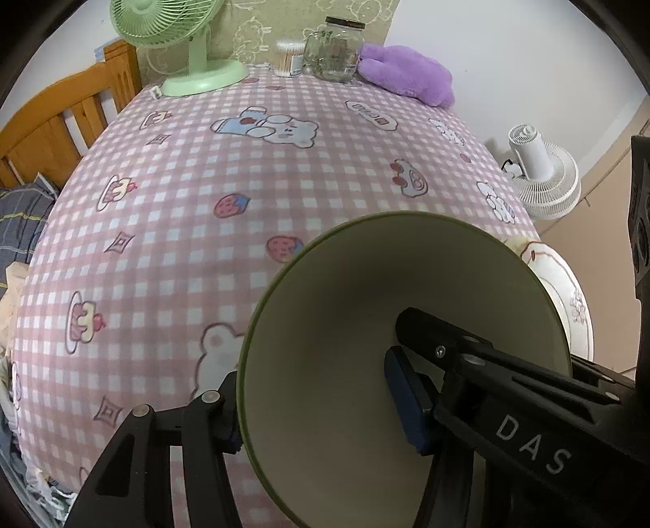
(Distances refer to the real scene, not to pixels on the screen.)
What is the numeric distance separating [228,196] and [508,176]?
70.8 centimetres

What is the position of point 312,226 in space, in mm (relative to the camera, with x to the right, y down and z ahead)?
(-13, -47, 200)

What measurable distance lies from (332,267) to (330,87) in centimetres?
41.7

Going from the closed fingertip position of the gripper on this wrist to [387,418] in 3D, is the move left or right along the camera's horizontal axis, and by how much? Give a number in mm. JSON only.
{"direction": "right", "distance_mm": 29}

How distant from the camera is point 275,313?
0.255 feet

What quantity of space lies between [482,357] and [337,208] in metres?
0.18

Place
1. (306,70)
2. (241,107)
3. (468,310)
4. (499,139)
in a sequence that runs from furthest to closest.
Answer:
(499,139), (306,70), (241,107), (468,310)

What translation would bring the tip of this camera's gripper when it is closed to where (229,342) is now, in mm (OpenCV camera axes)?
(-64, 4, 21)

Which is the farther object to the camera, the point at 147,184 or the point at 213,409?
the point at 147,184

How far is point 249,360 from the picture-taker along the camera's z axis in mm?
67

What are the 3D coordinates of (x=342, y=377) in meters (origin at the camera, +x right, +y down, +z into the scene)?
(0.006, 0.041, 0.104)

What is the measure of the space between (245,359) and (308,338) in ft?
0.11

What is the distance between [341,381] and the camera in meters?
0.10

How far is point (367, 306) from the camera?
4.36 inches

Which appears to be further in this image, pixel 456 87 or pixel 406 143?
pixel 456 87

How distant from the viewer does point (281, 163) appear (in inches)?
8.90

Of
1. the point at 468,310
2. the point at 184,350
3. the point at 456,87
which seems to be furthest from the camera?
the point at 456,87

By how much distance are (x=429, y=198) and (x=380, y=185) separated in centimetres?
5.9

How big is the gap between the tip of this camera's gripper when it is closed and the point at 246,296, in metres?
0.07

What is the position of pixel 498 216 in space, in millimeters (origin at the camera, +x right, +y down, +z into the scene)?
(231, -92, 272)

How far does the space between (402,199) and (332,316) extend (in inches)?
7.23

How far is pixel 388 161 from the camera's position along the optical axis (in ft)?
0.86

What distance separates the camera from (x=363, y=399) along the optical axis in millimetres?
105

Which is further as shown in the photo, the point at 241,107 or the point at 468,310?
the point at 241,107

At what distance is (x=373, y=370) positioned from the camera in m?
0.11

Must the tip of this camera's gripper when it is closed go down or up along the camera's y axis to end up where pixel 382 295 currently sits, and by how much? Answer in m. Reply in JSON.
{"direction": "up", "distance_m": 0.029}

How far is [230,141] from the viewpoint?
0.757 ft
